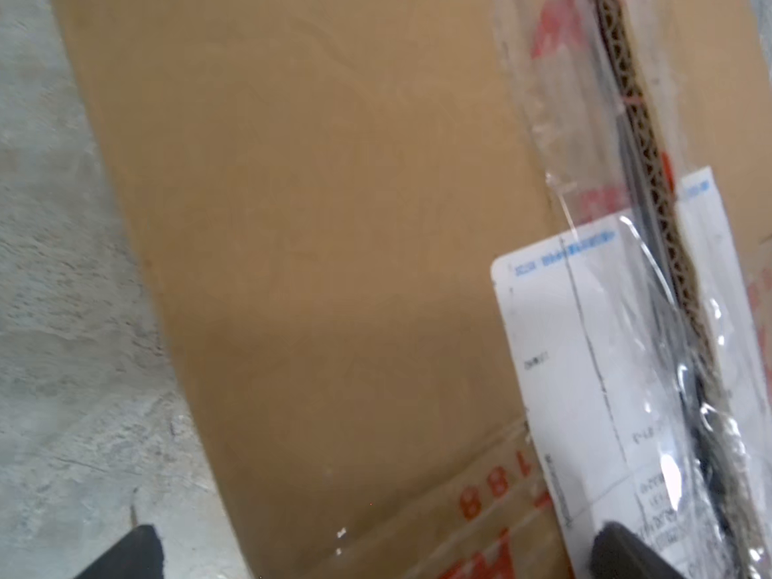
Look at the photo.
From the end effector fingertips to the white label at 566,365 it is 2.2 in.
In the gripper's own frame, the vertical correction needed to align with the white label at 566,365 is 1.3 in up.
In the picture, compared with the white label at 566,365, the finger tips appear lower.
